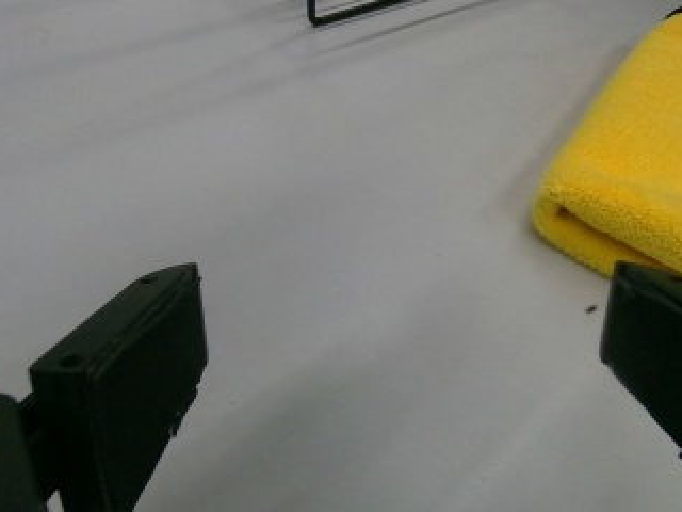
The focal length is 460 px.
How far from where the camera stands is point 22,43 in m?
0.24

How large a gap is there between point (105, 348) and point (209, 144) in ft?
0.49

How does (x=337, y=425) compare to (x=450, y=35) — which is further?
(x=450, y=35)

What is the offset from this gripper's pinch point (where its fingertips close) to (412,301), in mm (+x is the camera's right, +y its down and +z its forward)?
(11, 8, 44)

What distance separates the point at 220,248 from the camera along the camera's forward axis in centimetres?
16.6

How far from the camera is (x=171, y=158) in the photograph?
7.58 inches

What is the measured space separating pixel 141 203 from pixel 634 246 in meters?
0.18

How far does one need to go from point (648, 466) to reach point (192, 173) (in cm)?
18.4

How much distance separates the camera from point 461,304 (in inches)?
6.21

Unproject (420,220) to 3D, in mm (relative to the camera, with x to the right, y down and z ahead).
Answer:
(31, -14, 180)

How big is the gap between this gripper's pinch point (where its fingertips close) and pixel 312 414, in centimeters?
4.8

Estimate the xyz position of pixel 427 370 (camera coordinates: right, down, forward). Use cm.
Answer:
(2.7, 3.5, 14.2)

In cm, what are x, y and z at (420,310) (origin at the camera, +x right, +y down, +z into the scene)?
(2.7, 1.8, 15.5)

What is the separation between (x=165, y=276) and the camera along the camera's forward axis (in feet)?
0.28

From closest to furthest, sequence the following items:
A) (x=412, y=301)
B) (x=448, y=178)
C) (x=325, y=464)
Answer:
1. (x=325, y=464)
2. (x=412, y=301)
3. (x=448, y=178)

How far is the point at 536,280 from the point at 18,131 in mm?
218

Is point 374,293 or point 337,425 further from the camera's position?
point 374,293

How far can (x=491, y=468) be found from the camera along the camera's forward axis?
0.13m

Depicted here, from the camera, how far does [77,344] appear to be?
66 millimetres

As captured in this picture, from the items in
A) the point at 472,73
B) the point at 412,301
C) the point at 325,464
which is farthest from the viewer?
the point at 472,73

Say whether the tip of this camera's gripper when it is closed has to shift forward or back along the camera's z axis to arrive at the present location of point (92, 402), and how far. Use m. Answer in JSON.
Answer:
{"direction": "back", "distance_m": 0.053}

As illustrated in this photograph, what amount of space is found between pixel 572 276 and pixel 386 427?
9.1 centimetres

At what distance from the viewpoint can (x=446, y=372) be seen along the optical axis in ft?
0.47

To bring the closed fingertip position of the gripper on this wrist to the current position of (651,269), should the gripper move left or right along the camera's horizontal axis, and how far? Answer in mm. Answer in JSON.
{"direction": "right", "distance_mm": 45}

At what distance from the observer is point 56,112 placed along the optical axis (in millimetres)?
206

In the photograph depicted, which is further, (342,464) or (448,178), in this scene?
(448,178)

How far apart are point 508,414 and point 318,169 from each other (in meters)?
0.12
